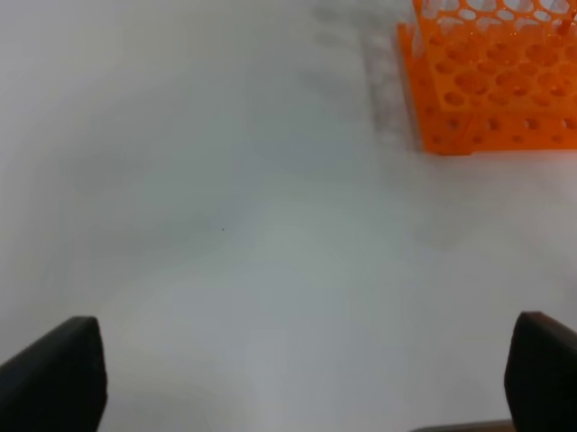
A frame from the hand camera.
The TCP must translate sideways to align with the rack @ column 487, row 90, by 14.8 centimeters to the right.
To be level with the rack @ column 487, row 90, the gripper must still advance 32.6 centimeters.
